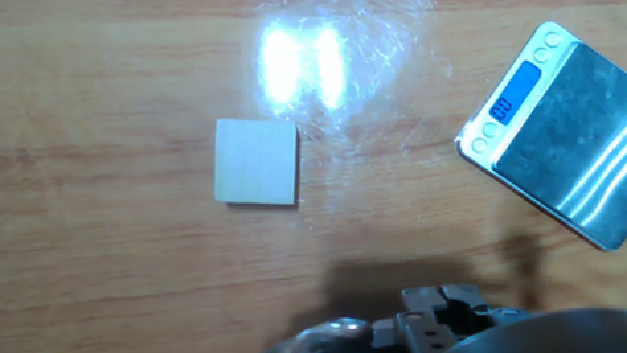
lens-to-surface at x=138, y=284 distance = 12.4 inches
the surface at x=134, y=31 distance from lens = 12.4 inches
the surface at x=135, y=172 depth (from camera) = 12.4 inches
